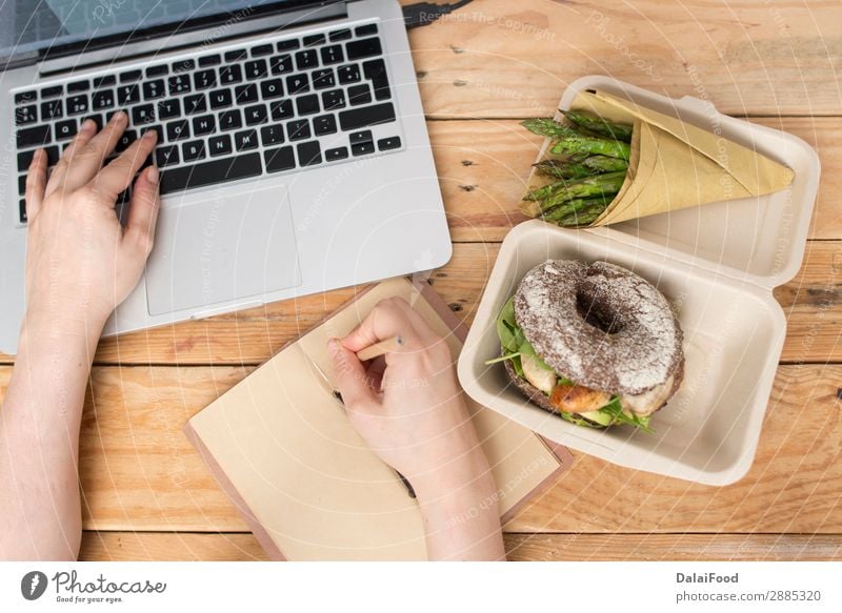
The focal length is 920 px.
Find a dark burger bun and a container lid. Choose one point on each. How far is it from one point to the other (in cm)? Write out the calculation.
Dark burger bun: pixel (552, 409), depth ≈ 60.6 cm
Container lid: pixel (733, 222), depth ≈ 63.2 cm
Gap in the image plane ≈ 17.9 cm
Depth gap = 63.2 - 60.6 = 2.6 cm
Total distance = sqrt(gap in the image plane^2 + depth gap^2) = sqrt(17.9^2 + 2.6^2) = 18.1 cm
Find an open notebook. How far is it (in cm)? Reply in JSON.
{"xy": [333, 461], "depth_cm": 65.3}
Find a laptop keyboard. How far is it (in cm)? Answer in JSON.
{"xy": [229, 108], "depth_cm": 65.2}
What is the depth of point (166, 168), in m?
0.653
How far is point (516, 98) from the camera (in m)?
0.675
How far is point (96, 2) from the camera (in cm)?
63.9
